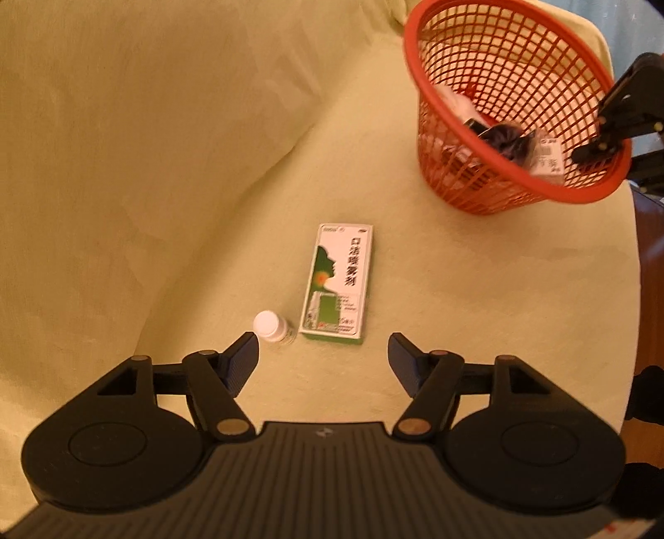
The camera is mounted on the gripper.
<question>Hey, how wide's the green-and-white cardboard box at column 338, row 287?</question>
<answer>Approx. 52 millimeters</answer>
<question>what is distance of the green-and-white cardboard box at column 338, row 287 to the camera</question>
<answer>Approx. 262 millimeters</answer>
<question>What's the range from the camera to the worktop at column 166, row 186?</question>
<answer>Approx. 228 millimeters</answer>
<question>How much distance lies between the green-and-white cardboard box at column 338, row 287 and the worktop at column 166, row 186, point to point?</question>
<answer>Approx. 169 millimeters</answer>
